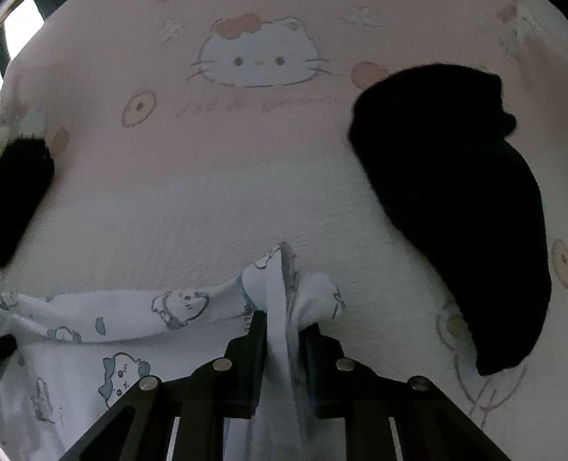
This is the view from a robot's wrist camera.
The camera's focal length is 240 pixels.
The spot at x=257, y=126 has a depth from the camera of 28.3 cm.
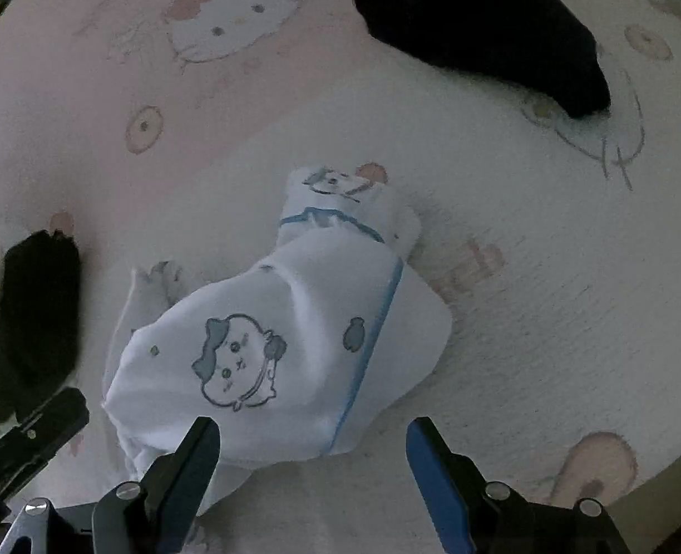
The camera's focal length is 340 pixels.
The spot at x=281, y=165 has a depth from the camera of 27.5 cm.
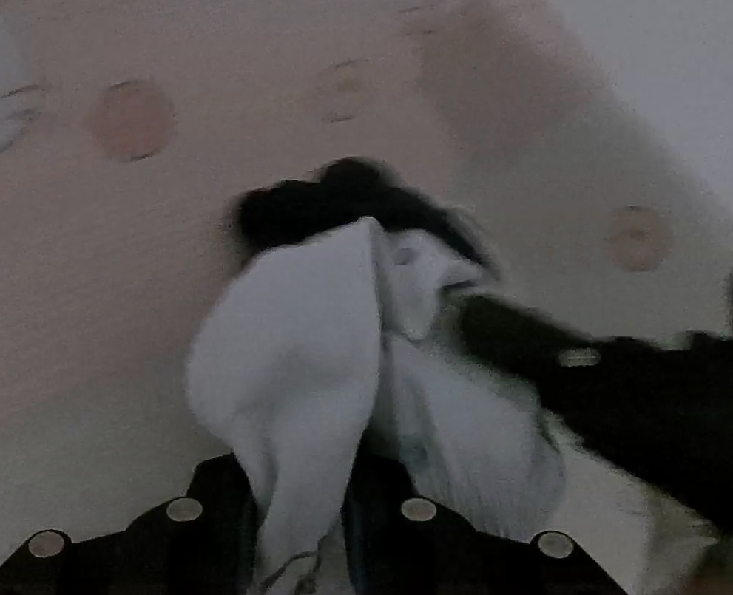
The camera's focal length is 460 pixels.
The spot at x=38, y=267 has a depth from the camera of 20.5 cm.
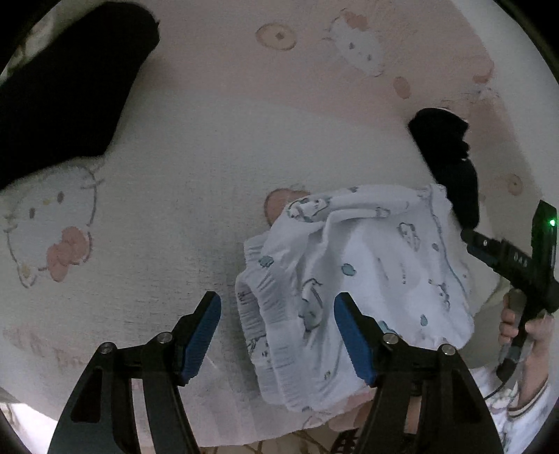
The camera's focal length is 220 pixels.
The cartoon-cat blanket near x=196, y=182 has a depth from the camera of 16.2 cm.
